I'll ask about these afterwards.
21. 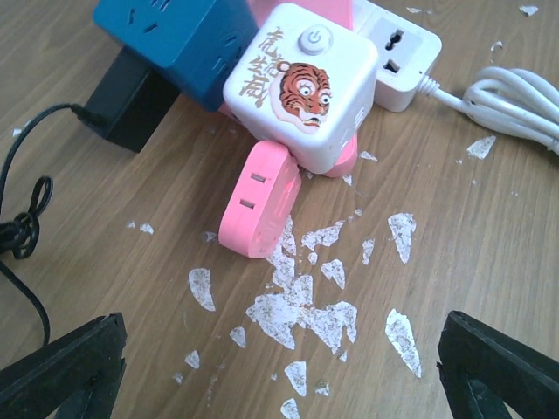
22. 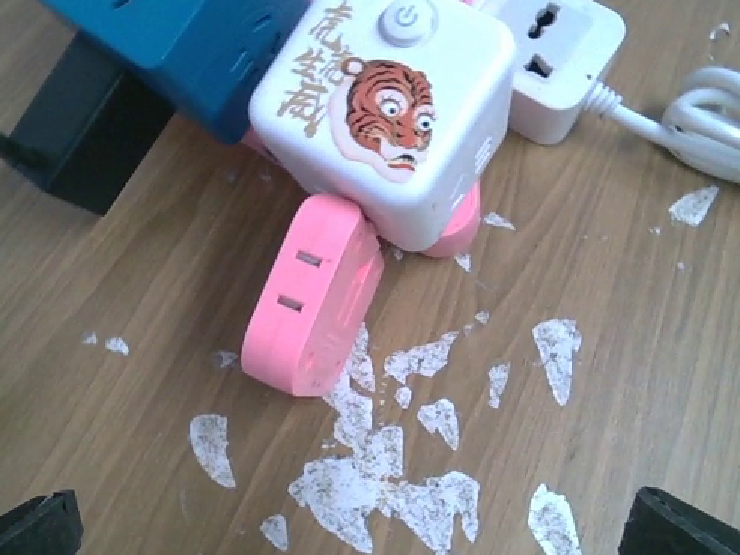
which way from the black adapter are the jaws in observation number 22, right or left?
right
